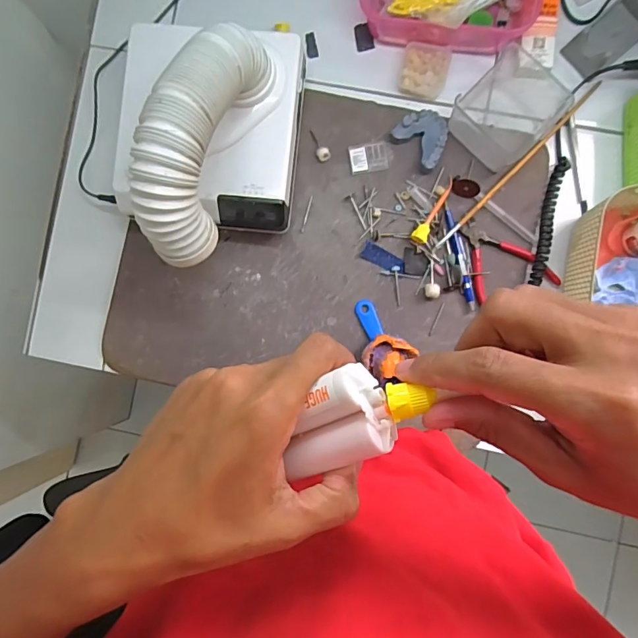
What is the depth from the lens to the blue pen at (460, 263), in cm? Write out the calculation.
Edges: (445, 206), (475, 308)
Actual span across the line of sight: about 12.6 cm
Span in pixels = sqrt((475 - 445)^2 + (308 - 206)^2) = 106 px
Focal length: about 460 px
Depth = focal length * actual span / span in pixels = 460 * 12.6 / 106 = 54.7 cm
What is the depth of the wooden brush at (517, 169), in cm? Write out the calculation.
Edges: (600, 83), (432, 252)
Actual span across the line of sight: about 27.8 cm
Span in pixels = sqrt((600 - 432)^2 + (252 - 83)^2) = 238 px
Depth = focal length * actual span / span in pixels = 460 * 27.8 / 238 = 53.7 cm
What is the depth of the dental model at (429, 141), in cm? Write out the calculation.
Edges: (398, 123), (438, 164)
Actual span across the line of sight: about 6.7 cm
Span in pixels = sqrt((438 - 398)^2 + (164 - 123)^2) = 57 px
Depth = focal length * actual span / span in pixels = 460 * 6.7 / 57 = 54.1 cm
